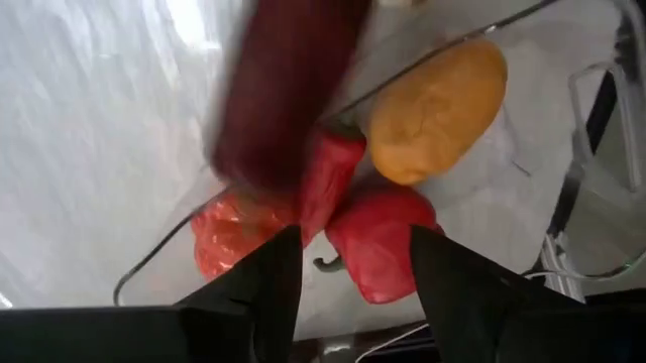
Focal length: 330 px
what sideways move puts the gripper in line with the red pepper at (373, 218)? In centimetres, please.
2.1 cm right to line up with the red pepper at (373, 218).
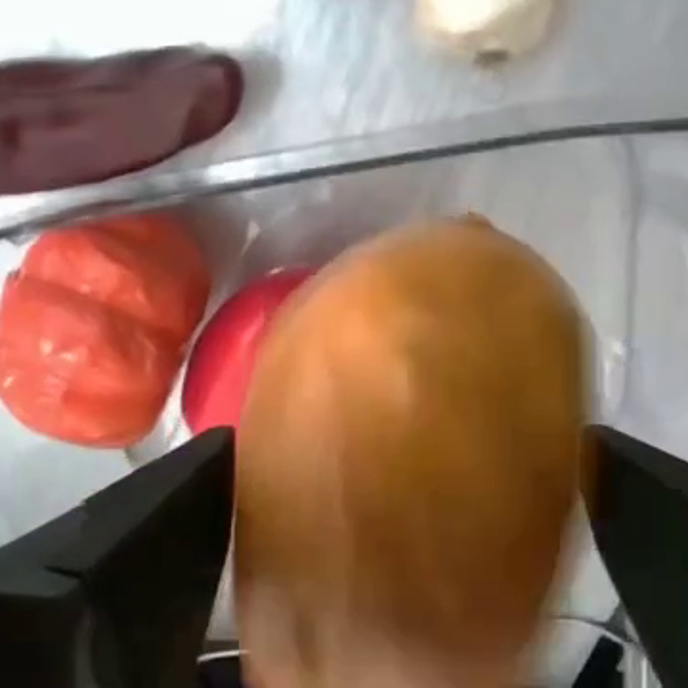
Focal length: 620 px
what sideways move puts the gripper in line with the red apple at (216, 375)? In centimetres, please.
5.1 cm left to line up with the red apple at (216, 375).
